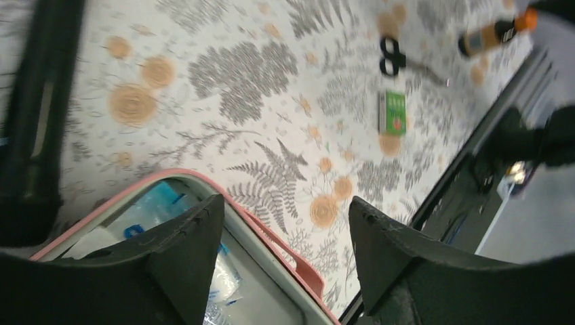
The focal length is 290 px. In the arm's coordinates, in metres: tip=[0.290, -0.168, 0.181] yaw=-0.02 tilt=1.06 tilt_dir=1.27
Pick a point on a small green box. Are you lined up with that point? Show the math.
Small green box: pixel (392, 99)
Going straight down, the gripper lands at: (237, 202)
Gap right in the image: about 0.236 m
Gap up in the image: about 0.142 m
Image right, in the arm's axes = (cos(yaw), sin(yaw)) = (cos(-0.02), sin(-0.02)) = (1.000, -0.020)
Image up, in the arm's axes = (-sin(yaw), cos(yaw)) = (0.020, 1.000)
Move = gap right * image right + gap up * image up = 0.236 * (1.000, -0.020) + 0.142 * (0.020, 1.000) = (0.239, 0.137) m
New position = tip + move = (0.290, -0.168) + (0.239, 0.137) = (0.529, -0.031) m
Length of the move = sqrt(0.239^2 + 0.137^2) = 0.275 m
Lined up (within 0.02 m)? 0.275 >= 0.02, so no
